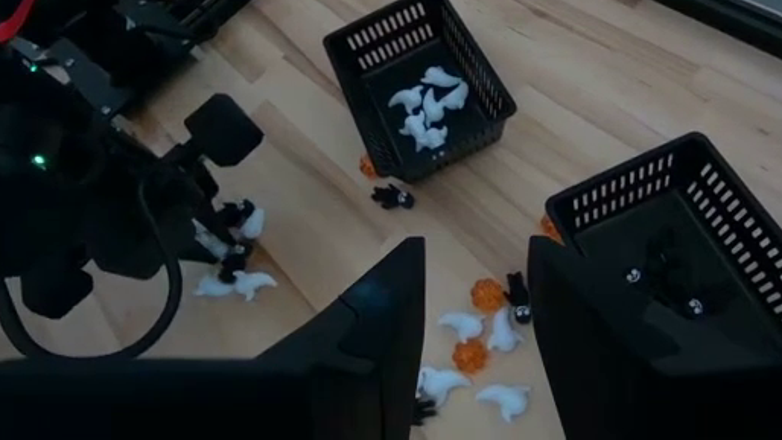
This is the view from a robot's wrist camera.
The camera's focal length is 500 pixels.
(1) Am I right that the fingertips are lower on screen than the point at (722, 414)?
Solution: No.
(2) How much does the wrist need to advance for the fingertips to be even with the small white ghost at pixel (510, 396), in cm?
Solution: 15.1 centimetres more.
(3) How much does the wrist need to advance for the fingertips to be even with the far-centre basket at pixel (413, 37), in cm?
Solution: 38.0 centimetres more.
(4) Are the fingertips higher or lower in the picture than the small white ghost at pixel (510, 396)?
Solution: The fingertips are higher in the picture.
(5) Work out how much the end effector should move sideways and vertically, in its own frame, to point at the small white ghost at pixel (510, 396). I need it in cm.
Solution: It's 4.1 centimetres right and 19.4 centimetres down.
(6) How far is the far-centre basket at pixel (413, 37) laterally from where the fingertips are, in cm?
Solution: Something like 2.6 centimetres left.
